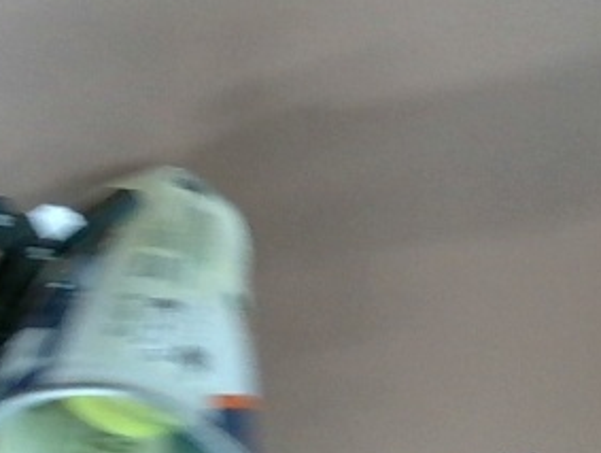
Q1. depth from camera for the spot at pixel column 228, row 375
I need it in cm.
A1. 22.9 centimeters

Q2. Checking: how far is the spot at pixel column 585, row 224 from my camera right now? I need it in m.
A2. 0.417 meters

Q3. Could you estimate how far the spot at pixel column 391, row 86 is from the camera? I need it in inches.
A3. 15.5 inches

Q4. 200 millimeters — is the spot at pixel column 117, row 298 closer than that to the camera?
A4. No

